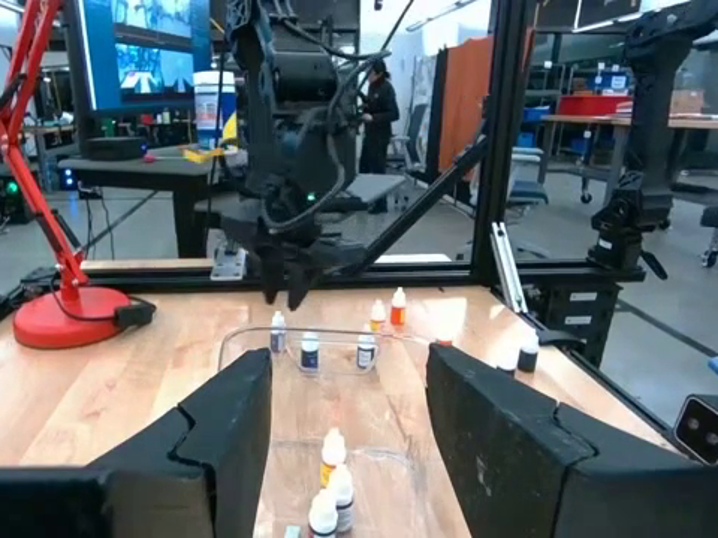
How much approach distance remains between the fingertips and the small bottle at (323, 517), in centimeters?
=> 16.1 cm
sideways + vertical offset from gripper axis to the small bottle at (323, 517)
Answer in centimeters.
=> 0.6 cm right, 21.9 cm down
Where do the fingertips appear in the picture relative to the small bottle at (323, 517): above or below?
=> above
